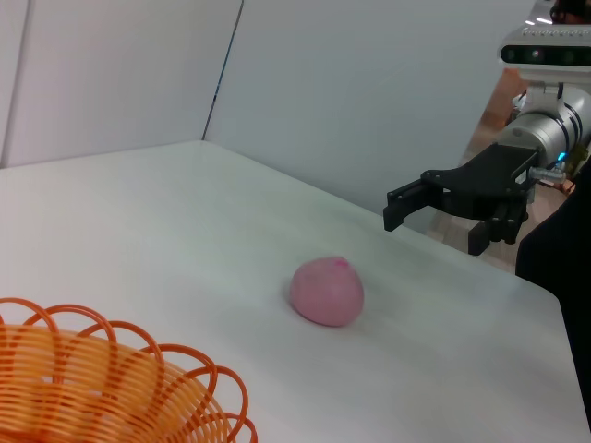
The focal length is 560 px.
(1) What is the depth separation between the spot at pixel (220, 391) and the spot at pixel (497, 316), the farther of the two?
Solution: 0.270 m
(2) What is the depth separation between the spot at pixel (66, 314) and the spot at pixel (183, 127), the farther of the two?
Solution: 0.455 m
(3) The spot at pixel (384, 271) and the spot at pixel (435, 113): which one is nearer to the camera?
Solution: the spot at pixel (384, 271)
(4) Q: distance between the spot at pixel (497, 316) and the spot at pixel (331, 133)?
Solution: 0.371 m
(5) What's the camera's distance to the spot at pixel (331, 133)?
Solution: 0.853 m
(6) how far apart the spot at pixel (435, 113) and the spot at pixel (220, 391)
Solution: 0.587 m
